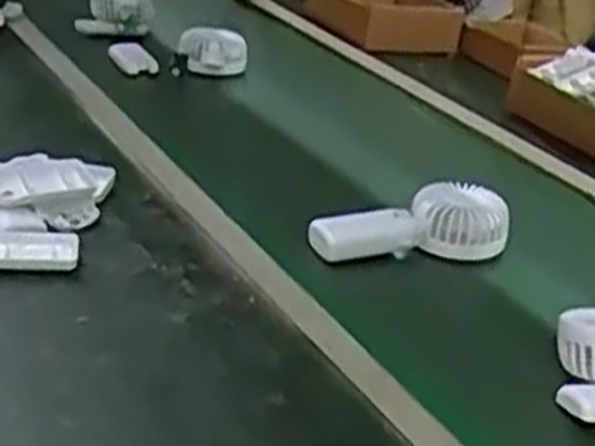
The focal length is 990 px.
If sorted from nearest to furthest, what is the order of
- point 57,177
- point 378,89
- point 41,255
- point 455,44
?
point 41,255, point 57,177, point 378,89, point 455,44

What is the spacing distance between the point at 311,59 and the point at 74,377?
0.835m

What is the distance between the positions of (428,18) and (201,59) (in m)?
0.402

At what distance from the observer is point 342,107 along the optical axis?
50.35 inches

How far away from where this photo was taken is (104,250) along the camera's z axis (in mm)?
779

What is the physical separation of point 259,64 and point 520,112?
0.350 m

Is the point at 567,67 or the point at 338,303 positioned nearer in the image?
the point at 338,303

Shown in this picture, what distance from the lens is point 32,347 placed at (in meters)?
0.644

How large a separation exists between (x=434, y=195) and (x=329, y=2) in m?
0.788

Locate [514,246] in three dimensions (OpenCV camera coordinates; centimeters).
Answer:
(19.7, 2.1, 89.1)

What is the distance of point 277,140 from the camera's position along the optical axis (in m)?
1.174

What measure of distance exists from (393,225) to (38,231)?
29.1cm

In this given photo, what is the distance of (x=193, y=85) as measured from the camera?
1220mm

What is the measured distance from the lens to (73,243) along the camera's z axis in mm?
768

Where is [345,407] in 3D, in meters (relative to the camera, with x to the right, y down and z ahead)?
(0.030, 0.115, 0.617)

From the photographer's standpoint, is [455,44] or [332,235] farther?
[455,44]

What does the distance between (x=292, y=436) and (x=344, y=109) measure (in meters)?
0.743

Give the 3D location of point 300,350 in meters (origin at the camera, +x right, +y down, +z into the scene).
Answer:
(0.002, 0.087, 0.671)

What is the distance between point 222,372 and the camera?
25.25 inches

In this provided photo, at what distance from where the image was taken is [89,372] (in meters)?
0.627

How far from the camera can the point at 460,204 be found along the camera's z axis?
85.6 cm

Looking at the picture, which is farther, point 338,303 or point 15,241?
point 338,303

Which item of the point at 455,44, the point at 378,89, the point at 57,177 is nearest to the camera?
the point at 57,177
